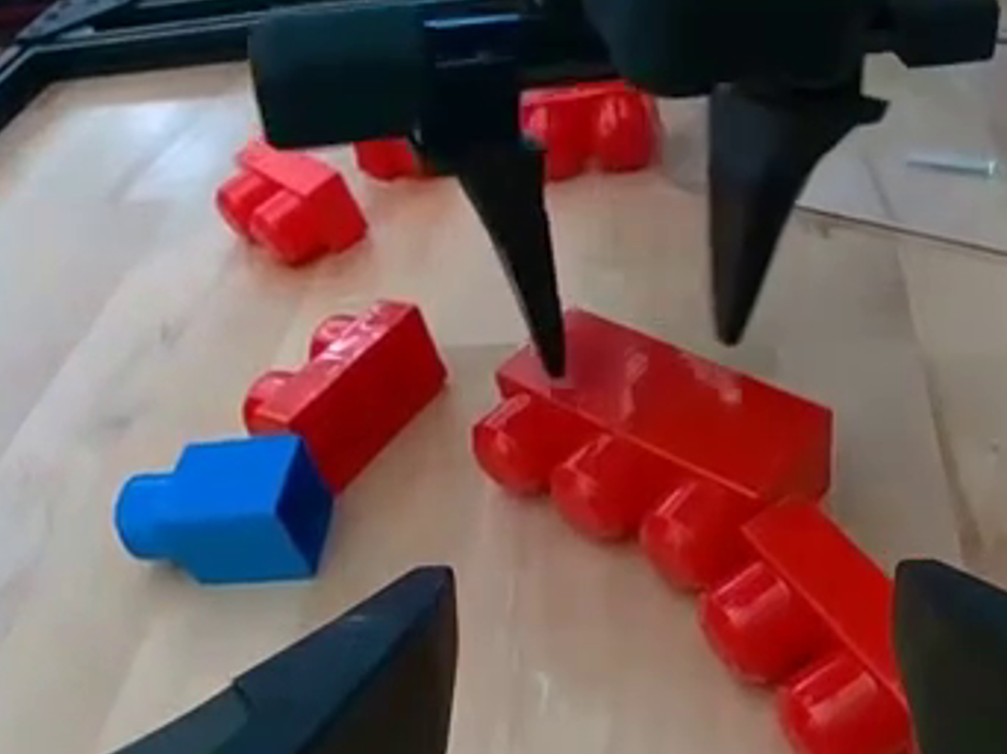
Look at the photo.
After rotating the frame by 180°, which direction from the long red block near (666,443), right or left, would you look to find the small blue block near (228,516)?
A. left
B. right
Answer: B
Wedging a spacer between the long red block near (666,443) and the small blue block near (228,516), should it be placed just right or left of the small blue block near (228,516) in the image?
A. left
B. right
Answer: B
